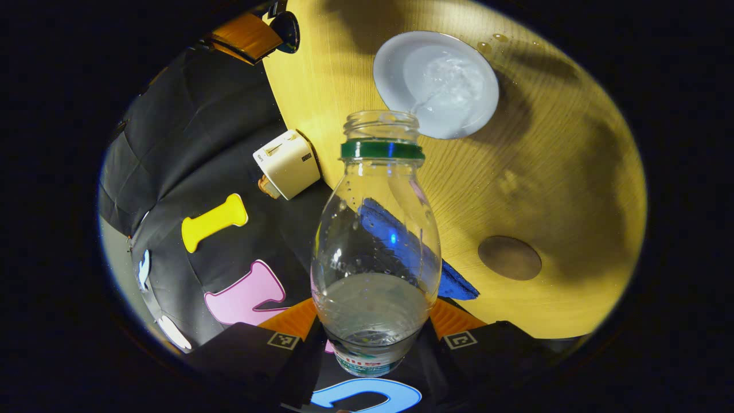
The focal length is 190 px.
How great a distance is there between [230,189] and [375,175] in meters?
0.733

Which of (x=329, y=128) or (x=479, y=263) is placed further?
(x=329, y=128)

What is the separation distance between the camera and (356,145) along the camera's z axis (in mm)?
67

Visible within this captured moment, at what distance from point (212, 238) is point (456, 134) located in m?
0.738

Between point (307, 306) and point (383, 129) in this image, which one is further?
point (307, 306)

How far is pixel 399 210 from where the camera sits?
68mm

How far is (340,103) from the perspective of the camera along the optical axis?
240 millimetres

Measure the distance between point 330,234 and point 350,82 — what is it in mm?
229

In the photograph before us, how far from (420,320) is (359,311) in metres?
0.032

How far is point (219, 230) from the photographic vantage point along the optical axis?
50.0cm

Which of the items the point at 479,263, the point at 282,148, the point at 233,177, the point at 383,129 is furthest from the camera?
the point at 233,177

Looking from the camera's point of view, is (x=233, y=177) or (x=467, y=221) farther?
(x=233, y=177)

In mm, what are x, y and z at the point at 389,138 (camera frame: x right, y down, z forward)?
(9, -31, 66)

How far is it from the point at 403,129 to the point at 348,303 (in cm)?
8.4

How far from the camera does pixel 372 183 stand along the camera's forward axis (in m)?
0.069

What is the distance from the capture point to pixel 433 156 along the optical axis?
0.618 ft

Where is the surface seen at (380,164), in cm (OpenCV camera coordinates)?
(0.5, -2.0, 6.8)

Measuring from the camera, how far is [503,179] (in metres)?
0.130

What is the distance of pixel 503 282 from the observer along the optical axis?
0.729 ft

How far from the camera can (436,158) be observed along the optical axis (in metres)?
0.187

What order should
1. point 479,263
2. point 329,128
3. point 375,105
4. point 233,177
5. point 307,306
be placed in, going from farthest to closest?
point 233,177, point 329,128, point 479,263, point 375,105, point 307,306

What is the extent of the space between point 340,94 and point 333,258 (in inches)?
10.37

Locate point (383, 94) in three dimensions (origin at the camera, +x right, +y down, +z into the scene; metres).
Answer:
(0.011, -0.090, 0.104)
